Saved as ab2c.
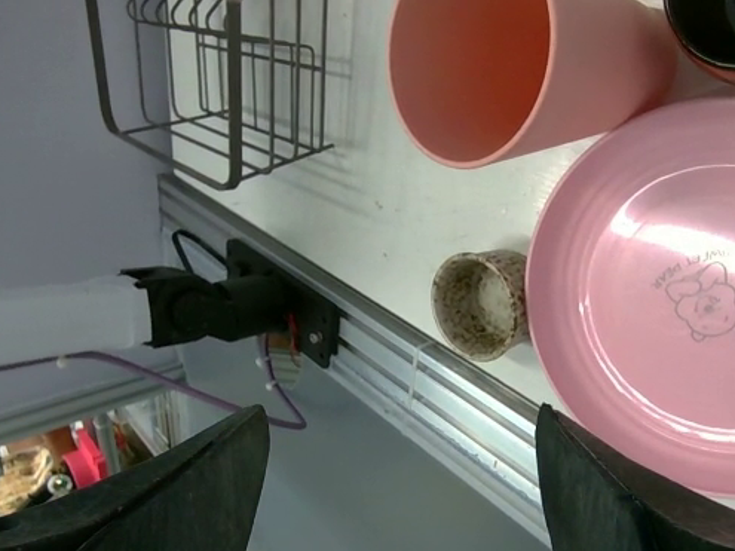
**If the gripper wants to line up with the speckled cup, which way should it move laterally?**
Right

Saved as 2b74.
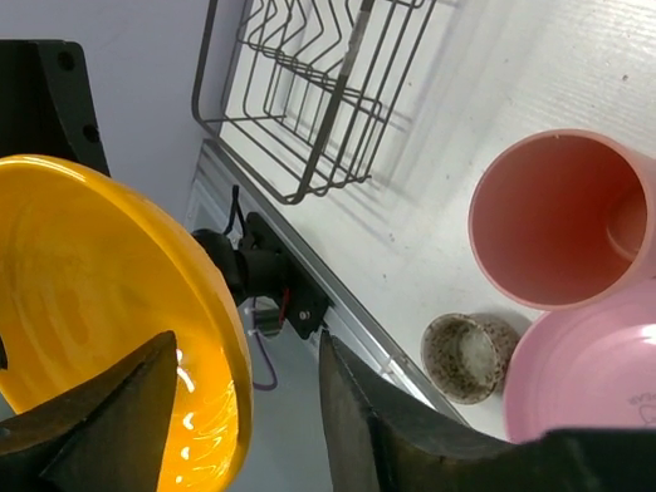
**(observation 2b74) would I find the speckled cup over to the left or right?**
Right

